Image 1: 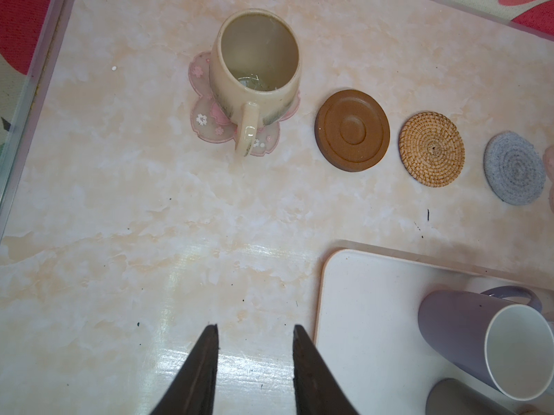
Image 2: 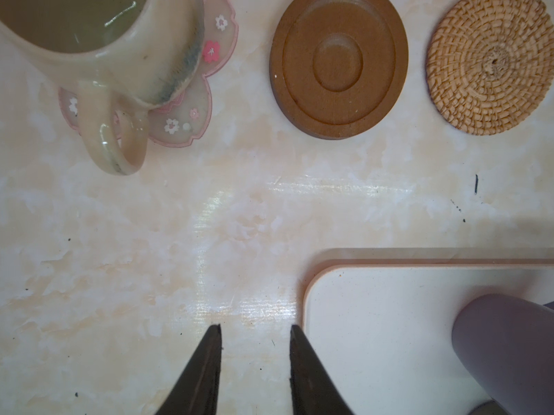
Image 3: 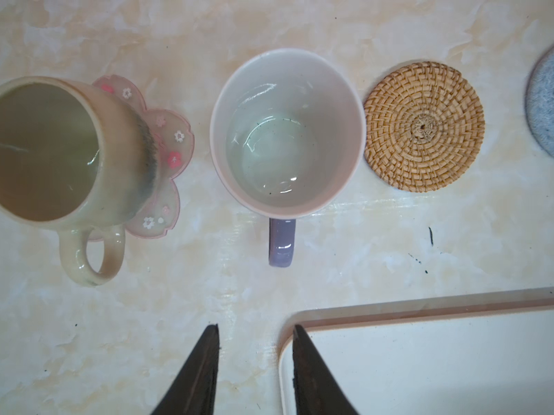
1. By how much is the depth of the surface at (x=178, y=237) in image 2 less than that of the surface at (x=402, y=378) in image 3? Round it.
4 centimeters
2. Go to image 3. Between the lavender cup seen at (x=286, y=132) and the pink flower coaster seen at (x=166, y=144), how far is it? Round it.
about 12 centimeters
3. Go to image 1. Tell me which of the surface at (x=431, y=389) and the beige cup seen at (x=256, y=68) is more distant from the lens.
the surface at (x=431, y=389)
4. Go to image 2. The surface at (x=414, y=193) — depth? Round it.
about 22 centimeters
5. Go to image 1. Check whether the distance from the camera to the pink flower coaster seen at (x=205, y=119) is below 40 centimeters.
yes
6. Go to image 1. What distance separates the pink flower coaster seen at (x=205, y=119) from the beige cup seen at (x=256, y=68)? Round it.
about 9 centimeters
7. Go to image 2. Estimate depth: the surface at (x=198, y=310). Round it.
about 21 centimeters
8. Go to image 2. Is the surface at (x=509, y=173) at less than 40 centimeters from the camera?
yes
